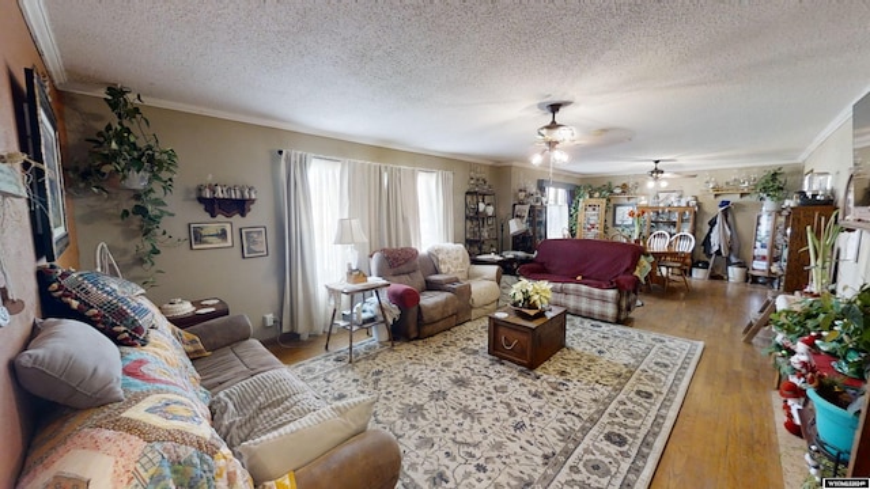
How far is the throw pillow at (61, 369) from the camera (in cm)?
83.3
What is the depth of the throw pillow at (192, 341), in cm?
213.7
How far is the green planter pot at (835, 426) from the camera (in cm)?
148.4
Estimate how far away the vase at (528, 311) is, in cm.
298.4
